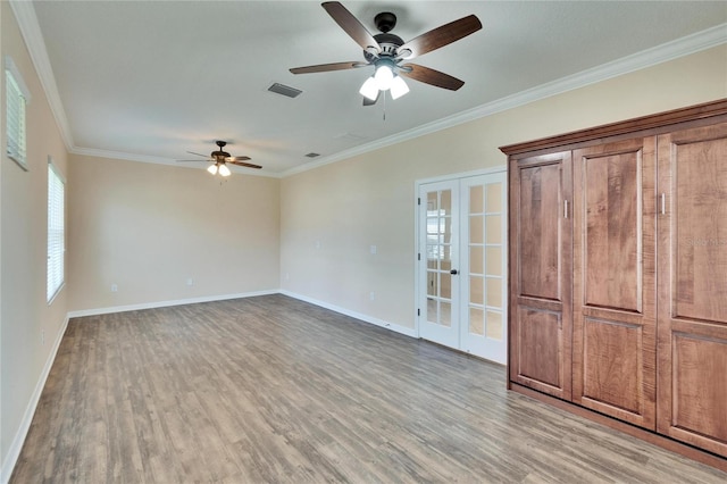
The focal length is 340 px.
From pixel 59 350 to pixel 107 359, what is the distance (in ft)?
2.58

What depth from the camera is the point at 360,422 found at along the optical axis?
252 centimetres

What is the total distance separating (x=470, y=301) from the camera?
390cm

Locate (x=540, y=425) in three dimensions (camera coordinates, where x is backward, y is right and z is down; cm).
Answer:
(-248, 129, 134)

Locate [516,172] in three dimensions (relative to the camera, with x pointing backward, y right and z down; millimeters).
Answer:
(-2926, 1323, -605)

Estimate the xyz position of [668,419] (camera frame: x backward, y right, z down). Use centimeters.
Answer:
(-218, 197, 115)

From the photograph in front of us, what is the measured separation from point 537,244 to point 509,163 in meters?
0.76

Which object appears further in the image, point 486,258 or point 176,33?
point 486,258

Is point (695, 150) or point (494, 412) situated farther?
point (494, 412)

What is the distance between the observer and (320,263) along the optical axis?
6500mm

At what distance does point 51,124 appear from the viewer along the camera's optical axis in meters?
3.67

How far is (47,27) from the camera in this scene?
2303 millimetres

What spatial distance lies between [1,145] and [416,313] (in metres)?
4.10

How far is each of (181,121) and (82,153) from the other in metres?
2.74

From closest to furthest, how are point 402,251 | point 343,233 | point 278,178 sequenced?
point 402,251, point 343,233, point 278,178

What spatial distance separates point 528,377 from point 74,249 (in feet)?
22.1

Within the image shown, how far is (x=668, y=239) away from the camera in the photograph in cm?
219

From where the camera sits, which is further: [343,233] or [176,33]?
[343,233]

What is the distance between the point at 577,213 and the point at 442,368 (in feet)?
6.52

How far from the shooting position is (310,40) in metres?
2.46

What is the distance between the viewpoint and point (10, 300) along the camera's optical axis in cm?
206

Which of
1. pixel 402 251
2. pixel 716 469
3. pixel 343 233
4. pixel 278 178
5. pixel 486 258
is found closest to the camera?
pixel 716 469

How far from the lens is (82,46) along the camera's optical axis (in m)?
2.52
